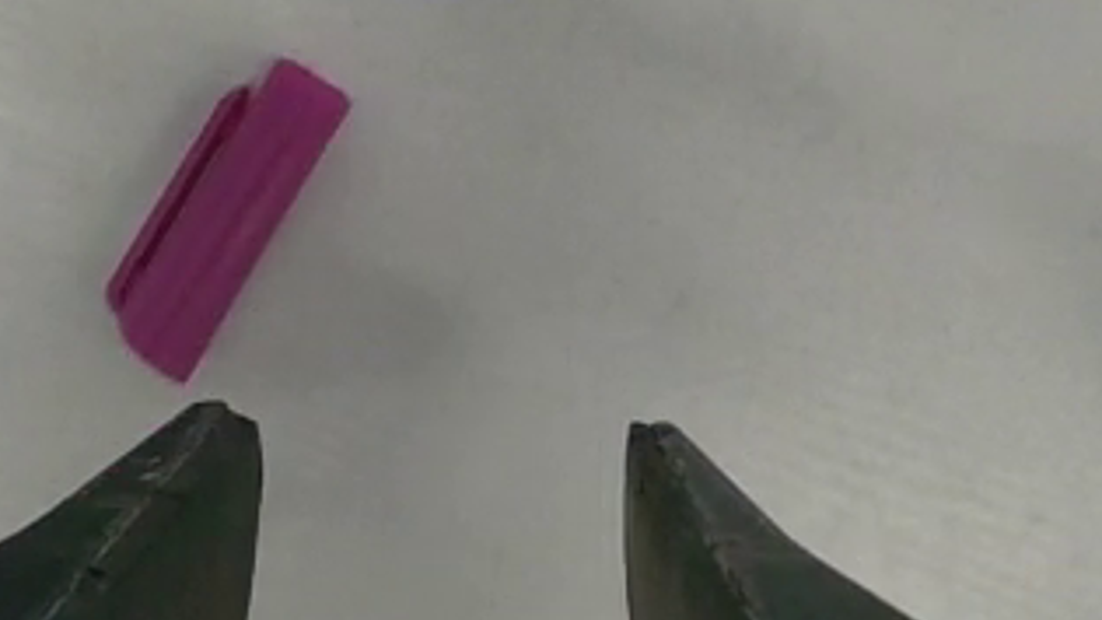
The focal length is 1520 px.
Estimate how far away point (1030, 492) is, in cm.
23.5
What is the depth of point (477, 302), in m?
0.206
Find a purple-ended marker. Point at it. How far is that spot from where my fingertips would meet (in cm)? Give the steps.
Where the fingertips would meet: pixel (433, 447), depth: about 14.9 cm
Purple-ended marker: pixel (271, 124), depth: about 19.2 cm
Forward = object depth - fingertip depth = 19.2 - 14.9 = 4.3 cm
Right of the fingertips: about -2.2 cm
Down from the fingertips: about -3.6 cm
Total distance = sqrt(forward^2 + right^2 + down^2) = sqrt(4.3^2 + (-2.2)^2 + (-3.6)^2) = 6.0 cm
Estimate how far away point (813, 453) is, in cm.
22.4
